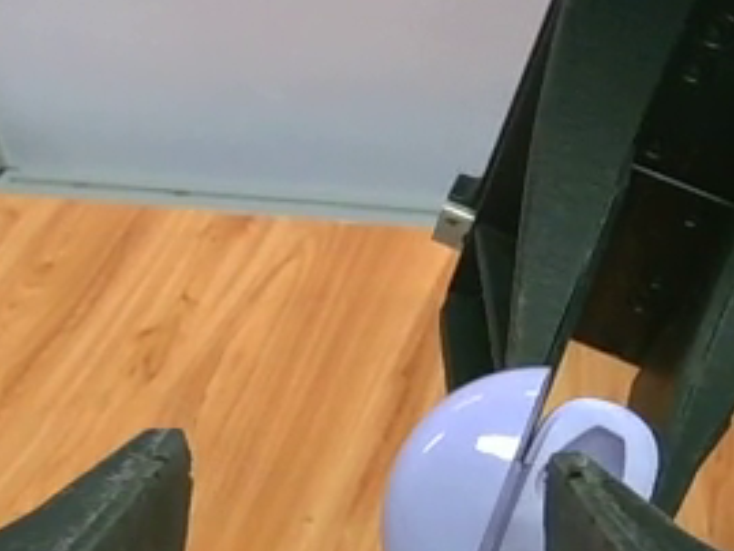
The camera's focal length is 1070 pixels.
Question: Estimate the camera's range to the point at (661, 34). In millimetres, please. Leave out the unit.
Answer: 184

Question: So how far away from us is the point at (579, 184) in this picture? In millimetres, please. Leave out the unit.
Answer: 191

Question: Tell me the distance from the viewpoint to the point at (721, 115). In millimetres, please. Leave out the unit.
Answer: 204

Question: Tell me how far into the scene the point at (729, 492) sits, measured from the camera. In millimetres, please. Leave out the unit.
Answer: 553

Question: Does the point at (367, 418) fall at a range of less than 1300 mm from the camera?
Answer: Yes.

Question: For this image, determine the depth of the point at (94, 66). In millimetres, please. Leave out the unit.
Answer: 892

